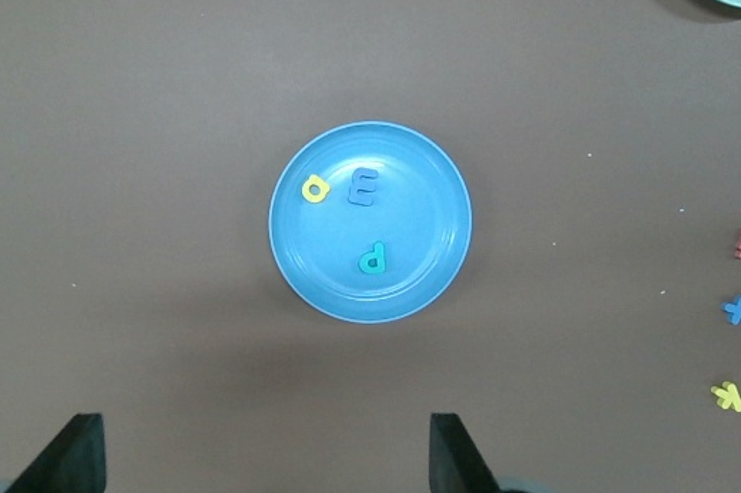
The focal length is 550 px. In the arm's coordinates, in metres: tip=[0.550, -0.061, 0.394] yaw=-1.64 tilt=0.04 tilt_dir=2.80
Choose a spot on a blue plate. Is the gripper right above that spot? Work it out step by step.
Blue plate: at (431, 200)
Going straight down, the gripper lands at: (297, 230)
Error right in the picture: about 0.132 m
Error up in the picture: about 0.027 m
Picture right, in the arm's axes = (cos(yaw), sin(yaw)) = (cos(-1.64), sin(-1.64)) = (-0.069, -0.998)
Picture up, in the arm's axes = (-sin(yaw), cos(yaw)) = (0.998, -0.069)
Move = error right * picture right + error up * picture up = 0.132 * (-0.069, -0.998) + 0.027 * (0.998, -0.069) = (0.018, -0.134) m
Goal = tip + move = (0.550, -0.061) + (0.018, -0.134) = (0.568, -0.195) m
Distance to move = sqrt(0.018^2 + (-0.134)^2) = 0.135 m
Lined up (within 0.02 m)? 0.135 >= 0.02, so no
